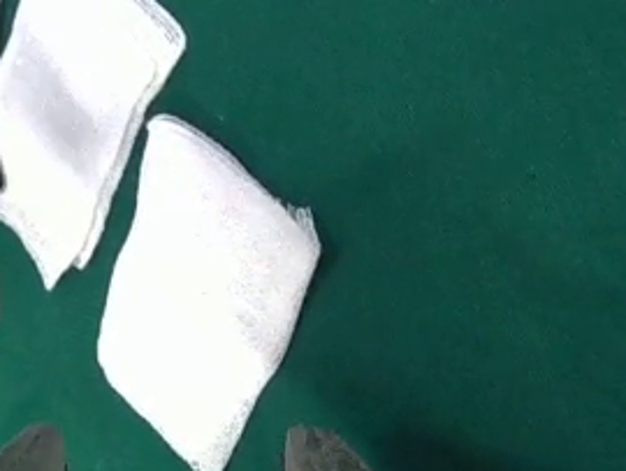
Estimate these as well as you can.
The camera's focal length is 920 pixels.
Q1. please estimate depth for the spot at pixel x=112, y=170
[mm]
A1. 201 mm

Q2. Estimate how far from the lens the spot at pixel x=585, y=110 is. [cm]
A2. 13.3 cm

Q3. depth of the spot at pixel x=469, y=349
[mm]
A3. 149 mm

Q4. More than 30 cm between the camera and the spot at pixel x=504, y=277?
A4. no

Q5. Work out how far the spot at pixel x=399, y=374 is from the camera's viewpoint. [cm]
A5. 15.8 cm

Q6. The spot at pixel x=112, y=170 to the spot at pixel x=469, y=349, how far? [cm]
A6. 9.3 cm

